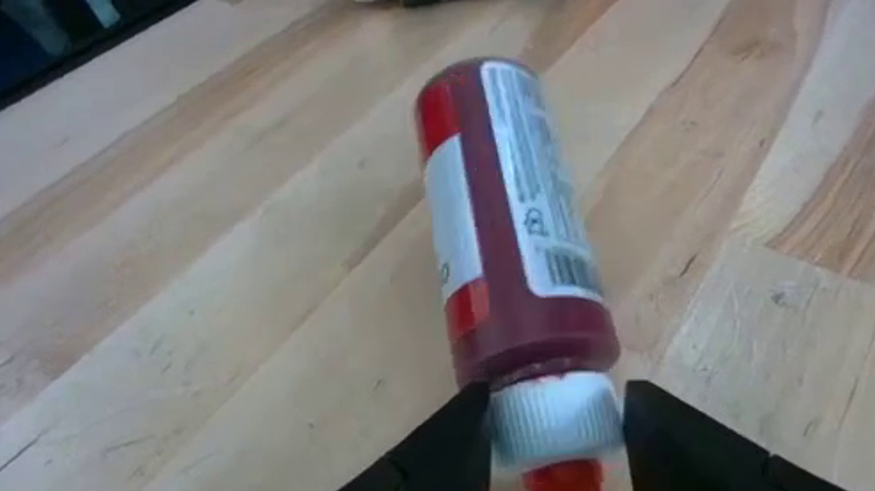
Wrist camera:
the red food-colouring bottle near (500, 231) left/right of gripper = left
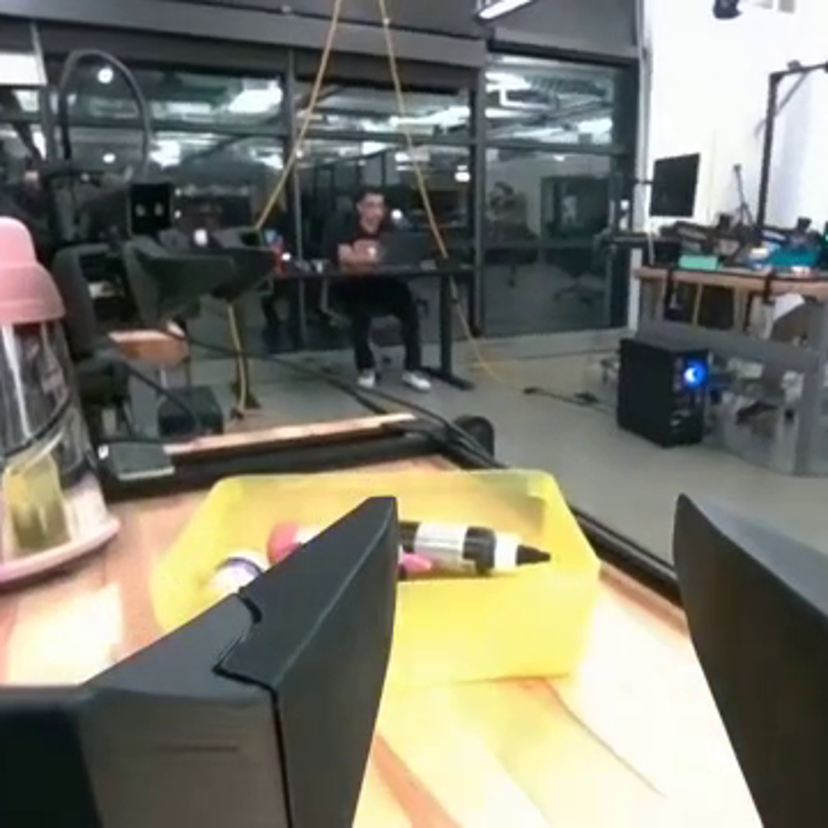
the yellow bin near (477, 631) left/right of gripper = left
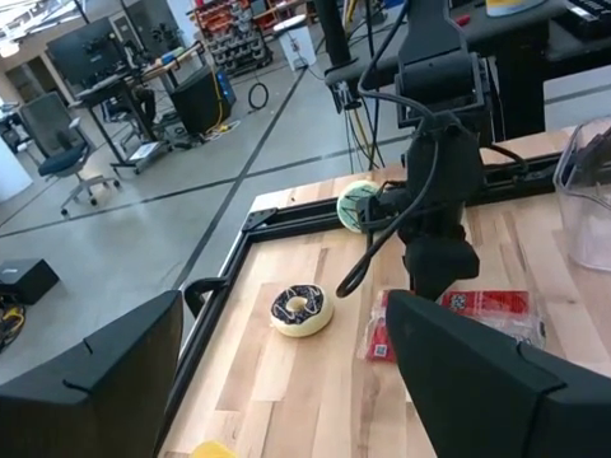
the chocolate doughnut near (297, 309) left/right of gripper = right
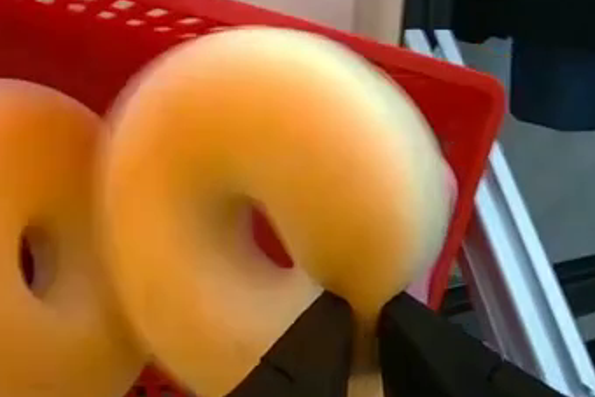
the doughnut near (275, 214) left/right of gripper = left
